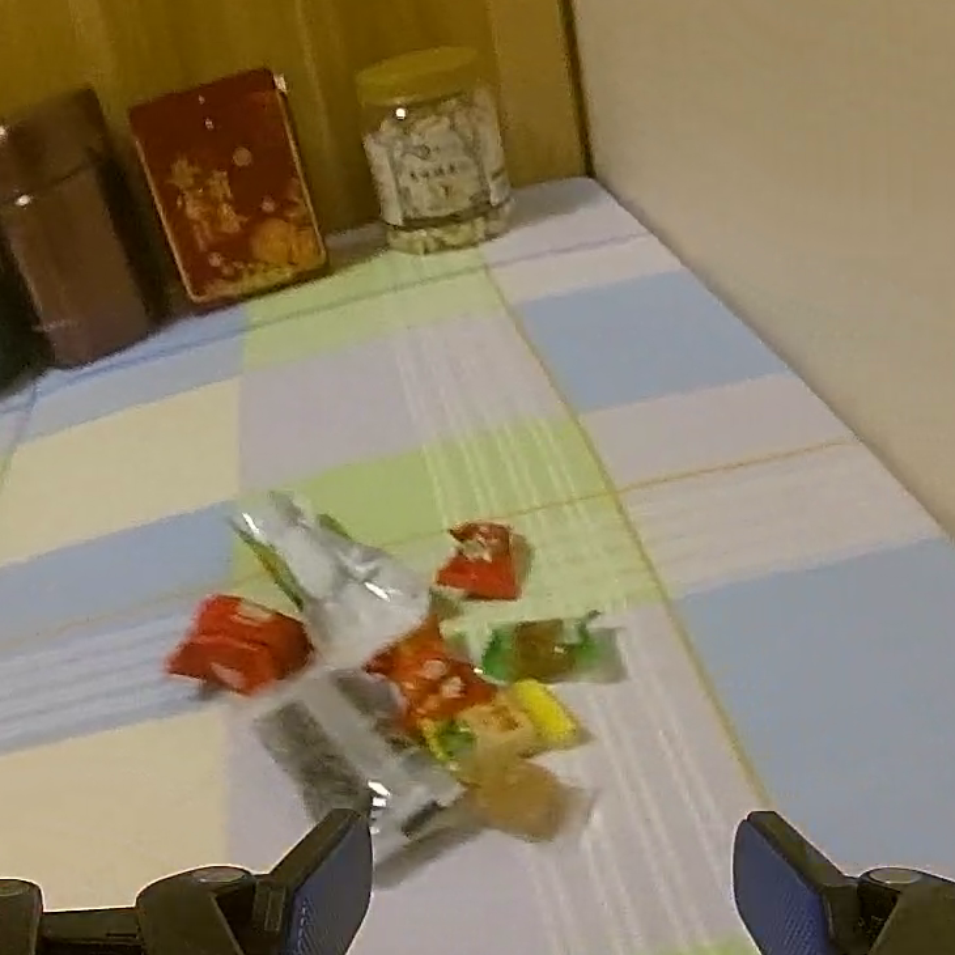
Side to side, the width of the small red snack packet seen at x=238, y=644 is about 3.4 cm.
